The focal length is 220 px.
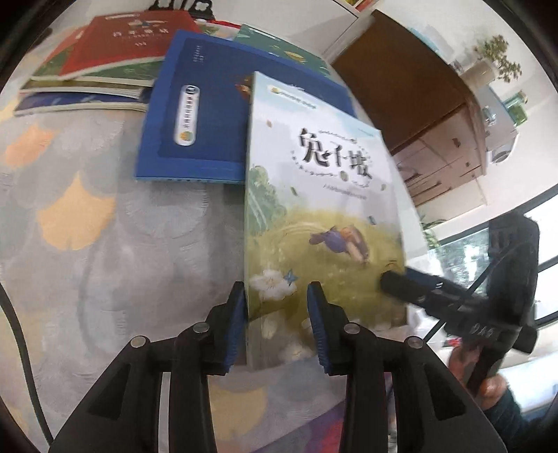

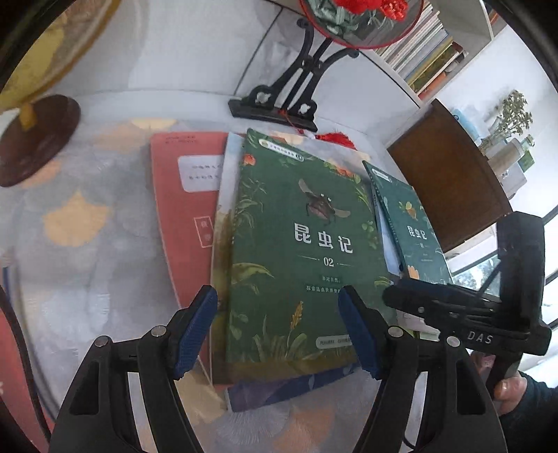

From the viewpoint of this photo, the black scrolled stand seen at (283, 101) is 28.9 centimeters away.
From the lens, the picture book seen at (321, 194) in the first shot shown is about 15.4 centimeters away.
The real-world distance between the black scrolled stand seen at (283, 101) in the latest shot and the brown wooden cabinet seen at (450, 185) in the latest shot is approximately 49.2 centimeters.
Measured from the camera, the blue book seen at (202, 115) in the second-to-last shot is 11.6 centimeters away.
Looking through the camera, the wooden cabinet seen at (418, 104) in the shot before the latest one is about 32.3 centimeters away.
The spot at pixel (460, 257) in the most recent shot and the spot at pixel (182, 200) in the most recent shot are 200.6 centimeters apart.
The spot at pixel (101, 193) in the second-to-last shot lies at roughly 9.3 centimeters from the camera.
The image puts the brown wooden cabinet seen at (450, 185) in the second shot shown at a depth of 43.4 centimeters.
